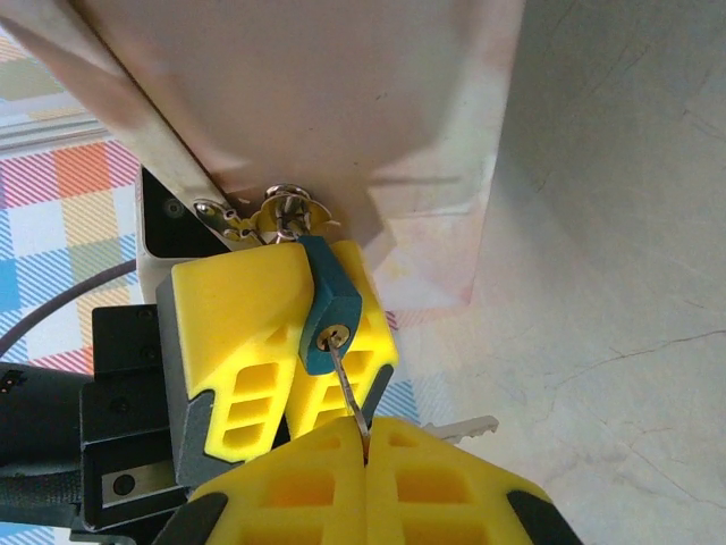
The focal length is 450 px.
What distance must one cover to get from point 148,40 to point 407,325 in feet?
1.839

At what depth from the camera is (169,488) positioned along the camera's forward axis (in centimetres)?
14.1

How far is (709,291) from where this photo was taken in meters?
0.128

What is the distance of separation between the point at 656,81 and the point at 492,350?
211mm

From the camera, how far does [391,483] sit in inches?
2.62

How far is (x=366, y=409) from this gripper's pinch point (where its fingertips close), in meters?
0.047

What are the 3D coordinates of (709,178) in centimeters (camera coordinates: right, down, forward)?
(9.6, -2.6, 12.0)

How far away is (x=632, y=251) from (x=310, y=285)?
12.1 centimetres

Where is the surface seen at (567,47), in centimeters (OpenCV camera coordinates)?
(7.9, -8.5, 16.5)

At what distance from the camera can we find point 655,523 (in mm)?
175

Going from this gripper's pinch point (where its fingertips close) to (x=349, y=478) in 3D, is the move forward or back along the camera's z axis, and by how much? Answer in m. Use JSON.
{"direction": "back", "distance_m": 0.025}

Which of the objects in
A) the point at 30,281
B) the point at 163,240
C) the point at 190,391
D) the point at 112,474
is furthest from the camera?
the point at 30,281

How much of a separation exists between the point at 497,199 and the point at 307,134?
17.9cm

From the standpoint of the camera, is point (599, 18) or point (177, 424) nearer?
point (177, 424)

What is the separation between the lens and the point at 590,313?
0.616 ft

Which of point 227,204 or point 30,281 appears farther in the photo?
point 30,281

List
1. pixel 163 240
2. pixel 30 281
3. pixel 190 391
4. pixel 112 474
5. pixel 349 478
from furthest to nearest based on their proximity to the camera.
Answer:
pixel 30 281 → pixel 163 240 → pixel 112 474 → pixel 190 391 → pixel 349 478

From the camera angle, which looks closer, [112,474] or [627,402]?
[112,474]

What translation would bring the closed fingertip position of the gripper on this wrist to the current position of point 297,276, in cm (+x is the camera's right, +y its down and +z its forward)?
(-1.5, -3.5, 0.7)

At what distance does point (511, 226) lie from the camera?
0.244 metres

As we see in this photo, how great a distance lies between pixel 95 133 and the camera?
0.774 m

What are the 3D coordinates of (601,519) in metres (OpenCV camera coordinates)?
(0.119, 0.119, 0.214)

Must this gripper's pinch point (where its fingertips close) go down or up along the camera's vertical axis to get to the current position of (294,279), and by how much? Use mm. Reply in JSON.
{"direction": "up", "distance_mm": 34}

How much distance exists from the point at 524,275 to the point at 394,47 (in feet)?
0.597

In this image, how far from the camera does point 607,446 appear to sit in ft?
0.641

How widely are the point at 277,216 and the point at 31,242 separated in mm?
837

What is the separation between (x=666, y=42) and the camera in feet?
0.409
